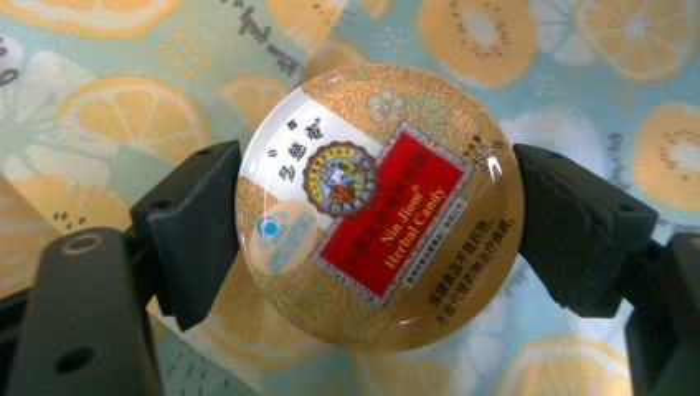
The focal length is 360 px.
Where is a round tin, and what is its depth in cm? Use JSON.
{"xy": [380, 187], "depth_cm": 8.1}
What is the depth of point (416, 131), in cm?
8.0
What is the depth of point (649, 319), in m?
0.06
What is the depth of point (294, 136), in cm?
8.1
